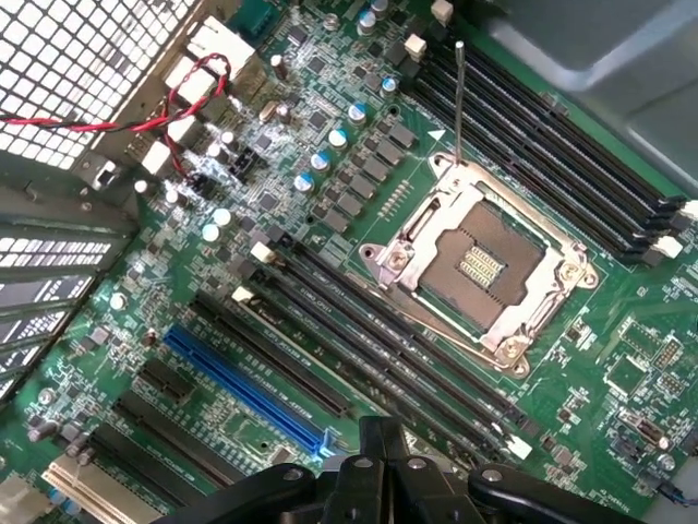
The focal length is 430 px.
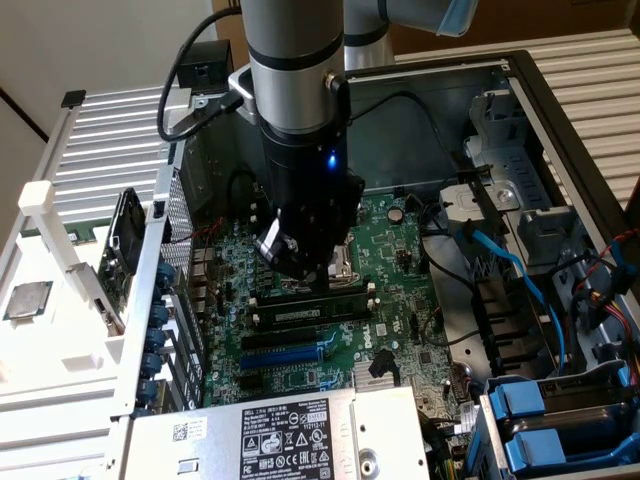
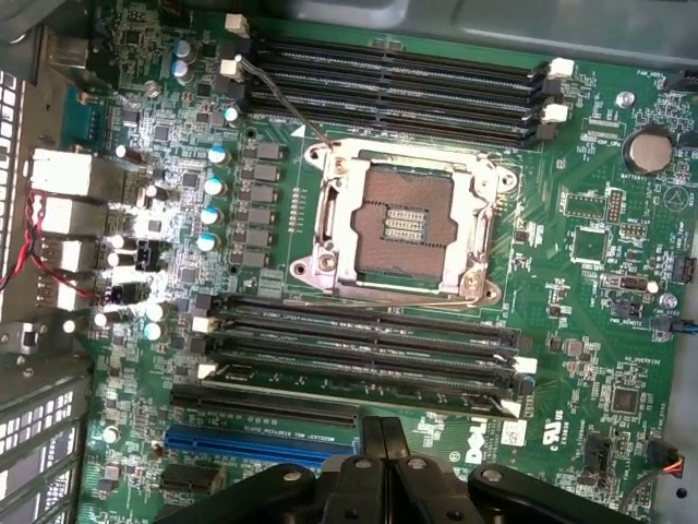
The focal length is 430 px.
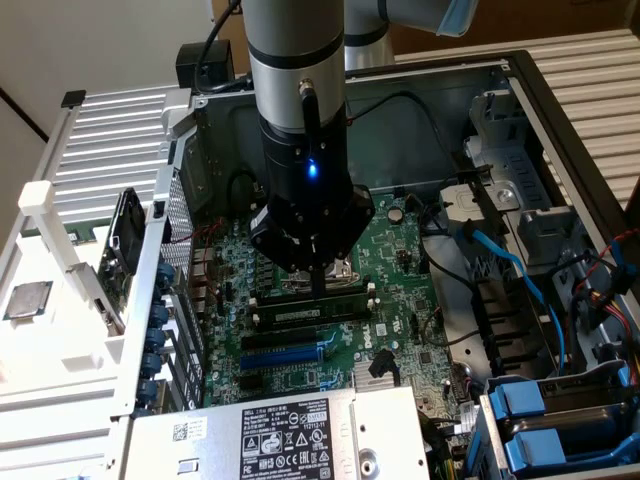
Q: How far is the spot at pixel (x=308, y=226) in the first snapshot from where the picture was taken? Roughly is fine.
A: Roughly 0.21 metres.
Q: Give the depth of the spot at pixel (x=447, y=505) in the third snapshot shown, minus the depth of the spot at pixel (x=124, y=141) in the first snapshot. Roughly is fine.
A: -0.10 metres.
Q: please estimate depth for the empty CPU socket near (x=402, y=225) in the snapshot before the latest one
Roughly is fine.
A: Roughly 0.21 metres.
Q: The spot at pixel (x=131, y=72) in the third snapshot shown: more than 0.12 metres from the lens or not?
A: Yes.
